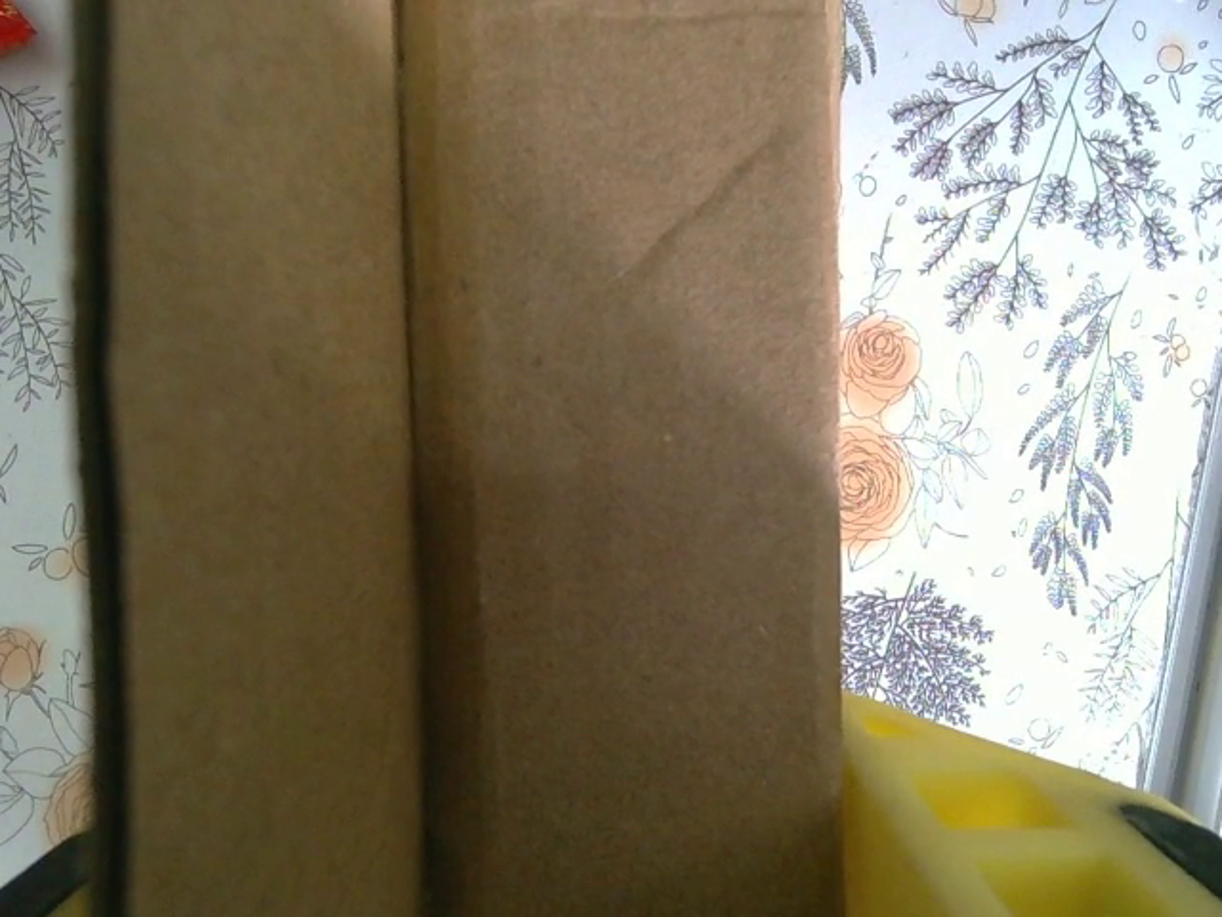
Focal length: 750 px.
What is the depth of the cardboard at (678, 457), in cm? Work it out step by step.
Actual size ≈ 3.7 cm
Endpoints: (416, 459), (832, 457)
Apparent size = √((832 − 416)² + (459 − 457)²) = 416 px
Depth = focal length × actual size ÷ apparent size = 750 × 3.7 ÷ 416 = 6.7 cm
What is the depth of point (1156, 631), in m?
0.241
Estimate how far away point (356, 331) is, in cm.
6.0
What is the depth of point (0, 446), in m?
0.227
